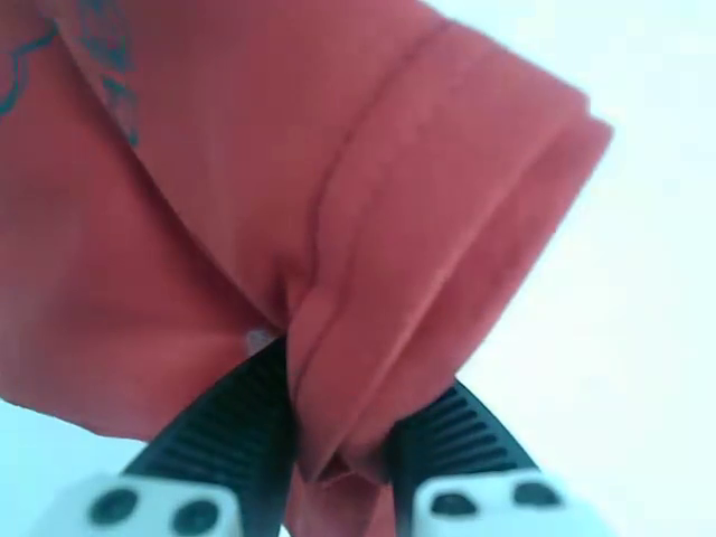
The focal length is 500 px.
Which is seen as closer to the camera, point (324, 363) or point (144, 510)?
point (144, 510)

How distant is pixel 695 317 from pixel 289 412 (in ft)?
0.521

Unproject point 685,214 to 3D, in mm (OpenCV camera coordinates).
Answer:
(107, -18, 171)

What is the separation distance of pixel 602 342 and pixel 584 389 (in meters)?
0.020

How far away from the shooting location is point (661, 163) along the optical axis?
16.7 centimetres

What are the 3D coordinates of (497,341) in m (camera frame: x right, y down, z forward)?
(0.047, 0.027, 0.187)

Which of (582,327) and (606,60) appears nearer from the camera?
(606,60)

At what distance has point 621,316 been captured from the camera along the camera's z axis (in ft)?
0.601

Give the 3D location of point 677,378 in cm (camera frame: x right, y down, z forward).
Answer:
(11.7, 4.2, 19.2)

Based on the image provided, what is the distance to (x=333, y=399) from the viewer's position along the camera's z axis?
96 millimetres

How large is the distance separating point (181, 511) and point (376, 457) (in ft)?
0.135

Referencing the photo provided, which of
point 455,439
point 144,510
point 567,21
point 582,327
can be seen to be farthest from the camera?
point 582,327

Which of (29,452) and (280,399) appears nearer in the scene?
(280,399)

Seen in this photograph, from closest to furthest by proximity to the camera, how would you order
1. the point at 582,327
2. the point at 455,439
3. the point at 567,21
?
the point at 455,439 < the point at 567,21 < the point at 582,327

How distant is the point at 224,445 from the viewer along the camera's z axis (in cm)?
8.7

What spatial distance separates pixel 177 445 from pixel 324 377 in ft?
0.092

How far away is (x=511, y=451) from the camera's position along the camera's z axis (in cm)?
8.7

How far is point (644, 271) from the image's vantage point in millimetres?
177

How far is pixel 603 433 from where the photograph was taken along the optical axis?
0.197 meters

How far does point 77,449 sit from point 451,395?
0.544 feet

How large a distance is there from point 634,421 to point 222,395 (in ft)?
0.550

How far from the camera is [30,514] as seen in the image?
7.97 inches

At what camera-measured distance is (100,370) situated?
0.438 feet
